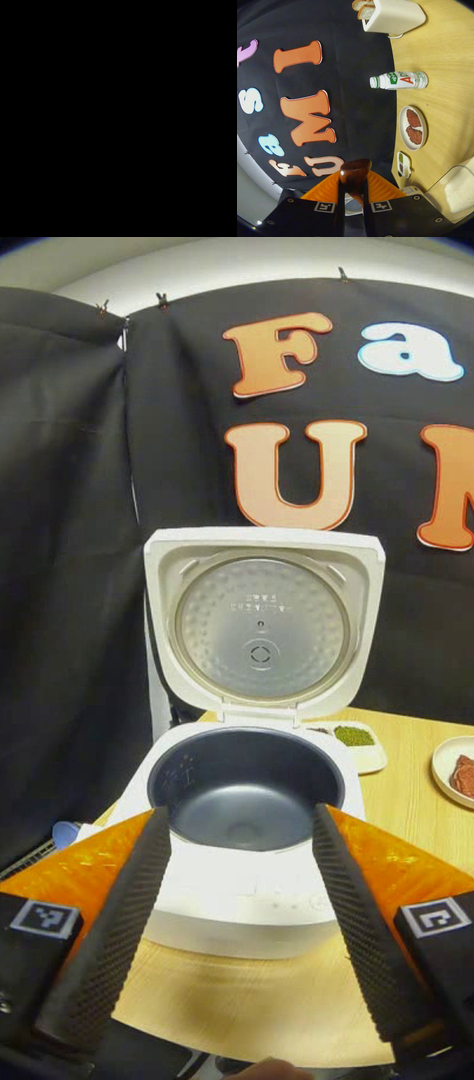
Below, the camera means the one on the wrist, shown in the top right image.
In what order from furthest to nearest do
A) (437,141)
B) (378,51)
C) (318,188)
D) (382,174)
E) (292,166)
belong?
(382,174)
(292,166)
(378,51)
(437,141)
(318,188)

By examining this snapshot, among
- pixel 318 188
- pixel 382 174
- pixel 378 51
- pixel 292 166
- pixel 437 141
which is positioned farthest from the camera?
pixel 382 174

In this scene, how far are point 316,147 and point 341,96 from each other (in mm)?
451

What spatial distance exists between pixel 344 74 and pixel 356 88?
0.396ft

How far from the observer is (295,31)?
18.63 inches

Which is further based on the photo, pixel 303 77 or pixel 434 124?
pixel 303 77

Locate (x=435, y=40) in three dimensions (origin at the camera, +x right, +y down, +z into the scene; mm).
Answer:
(243, -260, 224)

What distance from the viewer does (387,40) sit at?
0.574 meters

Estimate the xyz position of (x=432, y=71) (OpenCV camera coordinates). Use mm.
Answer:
(252, -171, 306)

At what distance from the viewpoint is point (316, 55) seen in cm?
56.4

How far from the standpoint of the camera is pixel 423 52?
31.1cm

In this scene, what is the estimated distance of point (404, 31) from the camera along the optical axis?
30.4cm

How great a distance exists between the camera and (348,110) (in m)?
0.743

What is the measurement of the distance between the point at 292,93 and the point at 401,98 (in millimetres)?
613

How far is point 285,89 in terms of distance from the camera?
611 millimetres

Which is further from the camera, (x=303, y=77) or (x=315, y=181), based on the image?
(x=315, y=181)

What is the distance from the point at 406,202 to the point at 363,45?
0.747 meters

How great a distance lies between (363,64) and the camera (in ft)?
2.073

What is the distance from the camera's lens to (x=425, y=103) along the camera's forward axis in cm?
39.5

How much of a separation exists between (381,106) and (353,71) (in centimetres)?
31.1

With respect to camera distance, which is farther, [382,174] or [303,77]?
[382,174]

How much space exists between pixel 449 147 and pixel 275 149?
104.0 cm

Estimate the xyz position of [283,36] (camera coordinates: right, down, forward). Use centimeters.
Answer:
(-43.5, -56.6, 47.3)
